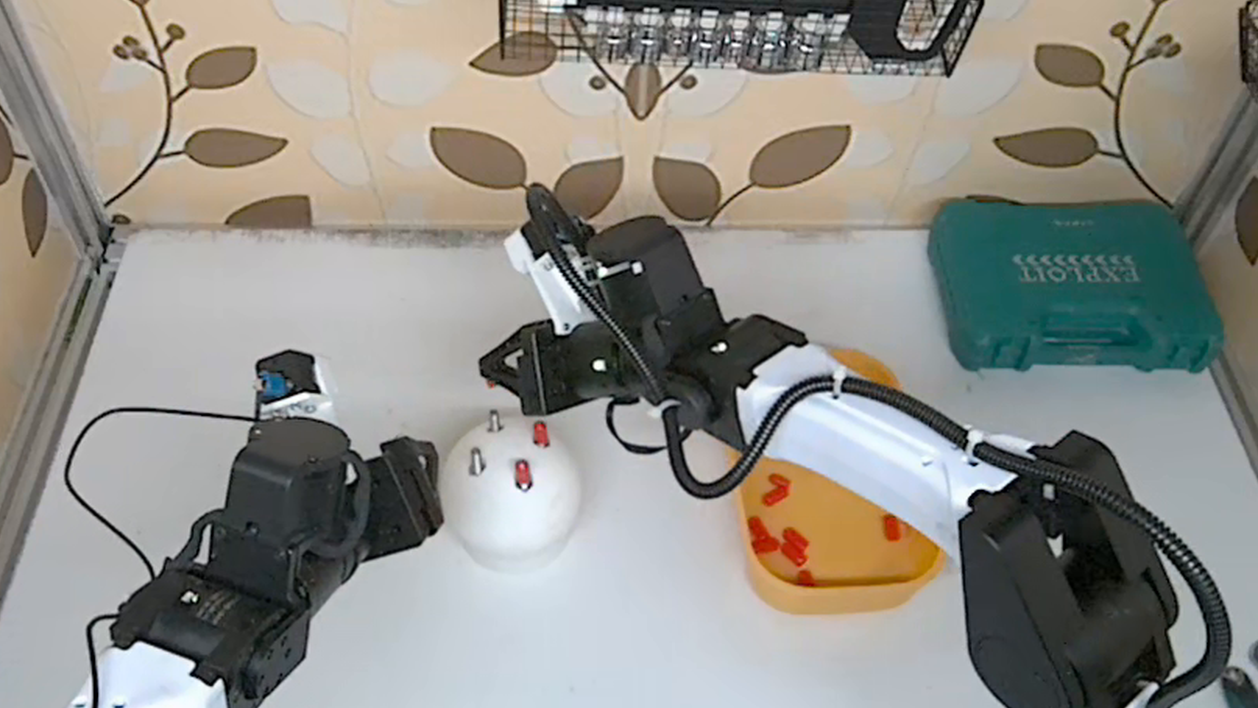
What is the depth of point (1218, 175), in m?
1.174
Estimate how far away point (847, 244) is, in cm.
122.5
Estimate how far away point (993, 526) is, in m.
0.551
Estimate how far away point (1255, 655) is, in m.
0.927
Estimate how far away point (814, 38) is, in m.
0.892
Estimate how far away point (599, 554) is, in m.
0.990
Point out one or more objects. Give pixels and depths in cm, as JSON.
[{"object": "green plastic tool case", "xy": [1026, 284], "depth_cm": 112.5}]
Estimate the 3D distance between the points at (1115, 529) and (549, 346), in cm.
40.1
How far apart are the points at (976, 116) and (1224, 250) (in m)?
0.322
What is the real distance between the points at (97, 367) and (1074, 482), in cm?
90.6
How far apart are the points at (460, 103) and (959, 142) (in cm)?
51.0
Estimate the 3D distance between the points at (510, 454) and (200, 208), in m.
0.548
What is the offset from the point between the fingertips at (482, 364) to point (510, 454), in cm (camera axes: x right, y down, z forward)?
2.4, 7.1, -2.6
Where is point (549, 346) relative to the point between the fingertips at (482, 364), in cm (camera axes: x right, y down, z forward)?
5.6, -1.4, -9.0
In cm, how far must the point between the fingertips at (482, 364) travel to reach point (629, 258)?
22.2
